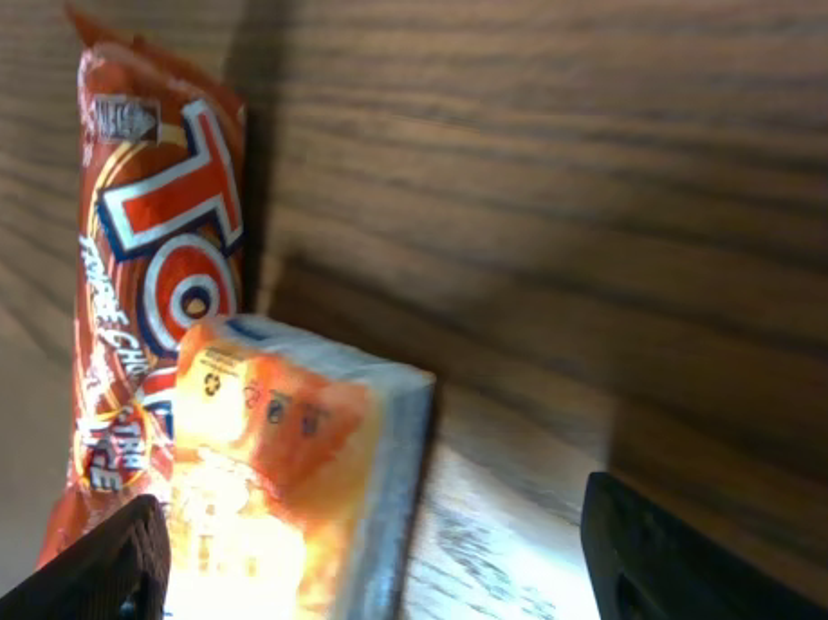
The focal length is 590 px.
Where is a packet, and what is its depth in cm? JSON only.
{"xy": [161, 118], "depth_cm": 11.8}
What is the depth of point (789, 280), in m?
0.087
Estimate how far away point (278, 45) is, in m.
0.145
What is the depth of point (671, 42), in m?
0.095
